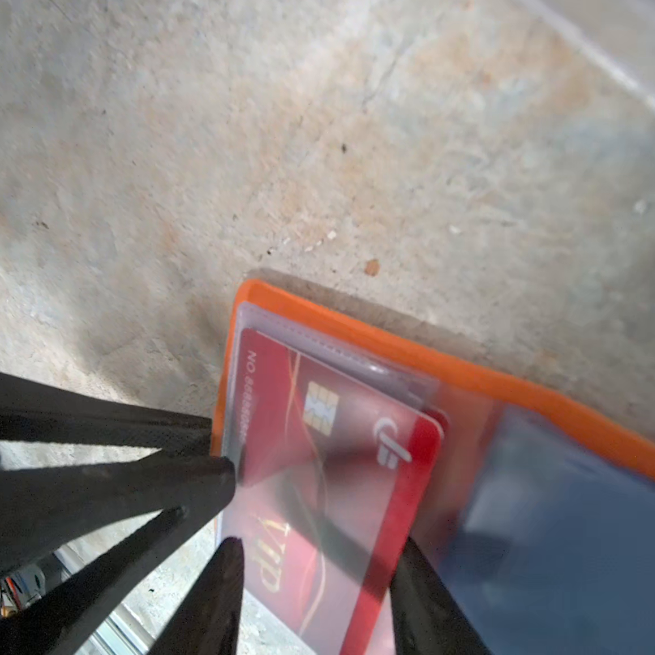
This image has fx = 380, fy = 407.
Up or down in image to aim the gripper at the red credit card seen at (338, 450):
up
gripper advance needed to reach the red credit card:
0.012m
